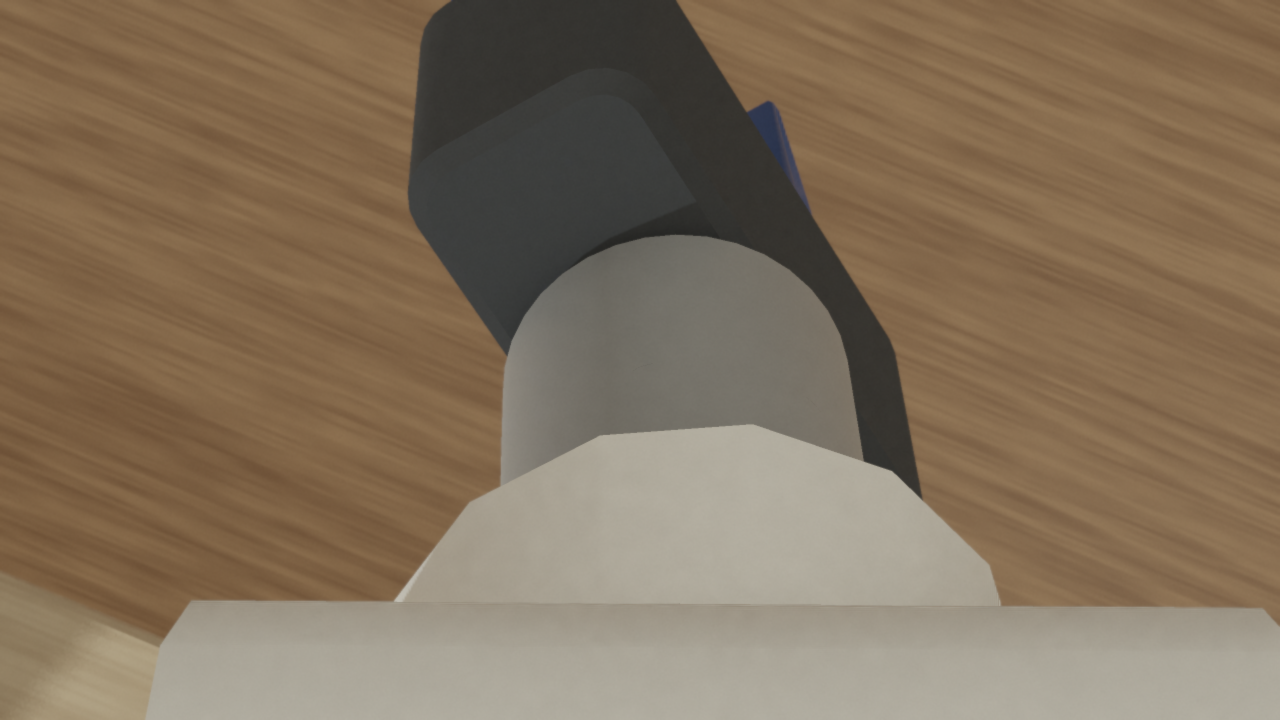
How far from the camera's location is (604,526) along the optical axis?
36.3cm

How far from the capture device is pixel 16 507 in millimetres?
1535

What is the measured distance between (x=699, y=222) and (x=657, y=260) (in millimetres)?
12

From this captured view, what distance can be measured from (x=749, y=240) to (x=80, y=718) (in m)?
0.437

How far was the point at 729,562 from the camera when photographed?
0.354 meters

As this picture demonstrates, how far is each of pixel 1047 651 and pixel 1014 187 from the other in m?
1.243

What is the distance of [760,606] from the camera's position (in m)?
0.340

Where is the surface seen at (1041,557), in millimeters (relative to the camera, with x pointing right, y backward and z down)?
(179, -1532, 88)

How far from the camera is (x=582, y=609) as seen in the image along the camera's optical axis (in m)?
0.337

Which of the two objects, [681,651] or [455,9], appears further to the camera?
[455,9]

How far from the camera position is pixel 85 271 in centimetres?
154.7

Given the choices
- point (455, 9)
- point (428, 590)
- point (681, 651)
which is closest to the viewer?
point (681, 651)

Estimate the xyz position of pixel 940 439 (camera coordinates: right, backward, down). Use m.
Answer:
(0.135, -1.538, 0.036)

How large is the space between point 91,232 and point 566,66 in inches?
44.20

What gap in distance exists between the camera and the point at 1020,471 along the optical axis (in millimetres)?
1536

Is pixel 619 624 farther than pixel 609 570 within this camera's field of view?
No

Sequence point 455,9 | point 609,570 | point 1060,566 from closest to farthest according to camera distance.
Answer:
point 609,570, point 455,9, point 1060,566

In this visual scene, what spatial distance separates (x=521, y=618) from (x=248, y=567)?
3.976 feet

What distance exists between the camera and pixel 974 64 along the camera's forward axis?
1557mm

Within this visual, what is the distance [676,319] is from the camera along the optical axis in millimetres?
432

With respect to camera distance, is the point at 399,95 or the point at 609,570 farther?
the point at 399,95

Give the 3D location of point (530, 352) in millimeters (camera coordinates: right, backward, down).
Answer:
(-14, -447, -1)

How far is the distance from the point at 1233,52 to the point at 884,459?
111.7 cm
